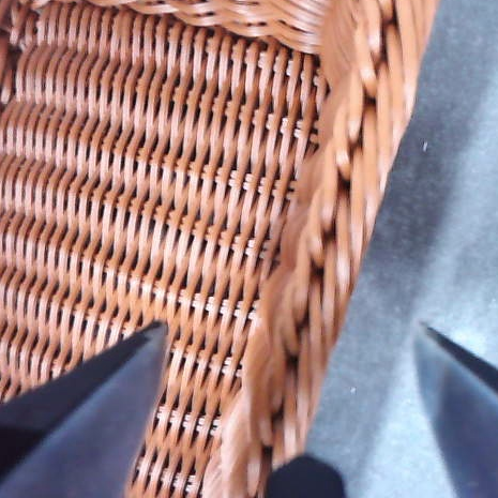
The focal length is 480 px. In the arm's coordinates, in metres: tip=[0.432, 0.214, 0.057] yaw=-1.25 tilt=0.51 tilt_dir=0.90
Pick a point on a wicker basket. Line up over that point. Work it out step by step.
Wicker basket: at (172, 150)
Spot straight below the gripper: (298, 332)
Error right in the picture ≈ -0.055 m
Error up in the picture ≈ 0.059 m
Picture right, in the arm's axes = (cos(yaw), sin(yaw)) = (cos(-1.25), sin(-1.25)) = (0.315, -0.949)
Picture up, in the arm's axes = (-sin(yaw), cos(yaw)) = (0.949, 0.315)
Move = error right × picture right + error up × picture up = -0.055 × (0.315, -0.949) + 0.059 × (0.949, 0.315) = (0.039, 0.071) m
New position = tip + move = (0.432, 0.214) + (0.039, 0.071) = (0.471, 0.285) m
Length of the move = √(0.039² + 0.071²) = 0.081 m
Lined up before the move (within 0.02 m)? 0.081 ≥ 0.02, so no
